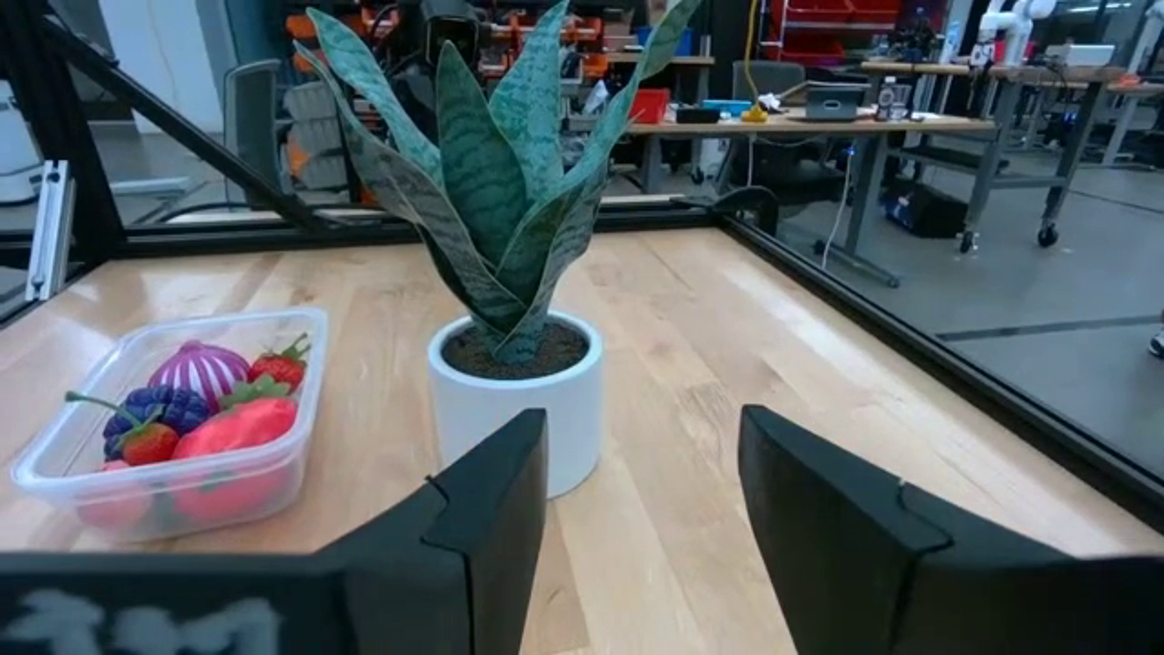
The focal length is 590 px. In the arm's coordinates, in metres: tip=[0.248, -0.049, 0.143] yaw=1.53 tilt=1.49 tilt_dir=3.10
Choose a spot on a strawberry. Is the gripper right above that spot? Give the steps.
Strawberry: at (277, 370)
Going straight down, the gripper lands: below the image
Error right in the image: about -0.198 m
Error up in the image: about 0.226 m
Image right, in the arm's axes = (cos(yaw), sin(yaw)) = (cos(1.53), sin(1.53)) = (0.041, 0.999)
Image up, in the arm's axes = (-sin(yaw), cos(yaw)) = (-0.999, 0.041)
Move = error right * image right + error up * image up = -0.198 * (0.041, 0.999) + 0.226 * (-0.999, 0.041) = (-0.234, -0.189) m
Goal = tip + move = (0.248, -0.049) + (-0.234, -0.189) = (0.014, -0.238) m
Distance to move = sqrt((-0.234)^2 + (-0.189)^2) = 0.301 m
Lined up (within 0.02 m)? 0.301 >= 0.02, so no
